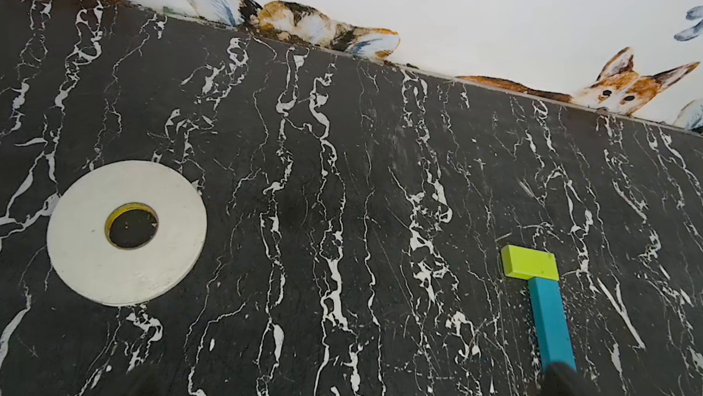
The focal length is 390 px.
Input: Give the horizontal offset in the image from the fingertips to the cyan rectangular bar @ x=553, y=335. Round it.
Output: 20 centimetres to the right
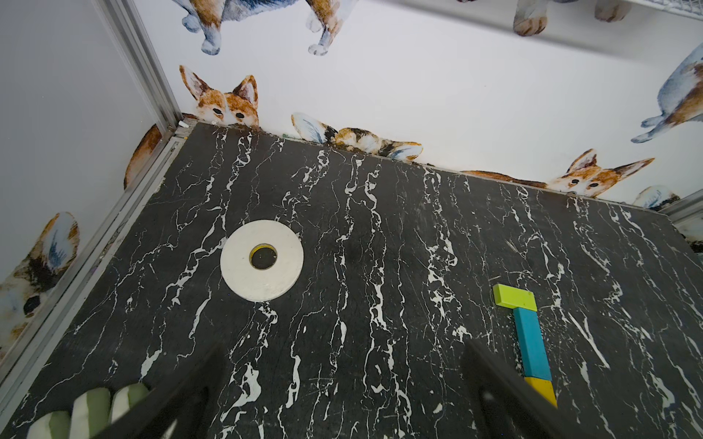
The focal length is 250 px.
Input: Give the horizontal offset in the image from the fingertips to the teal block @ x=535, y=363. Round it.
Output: 27 centimetres to the right
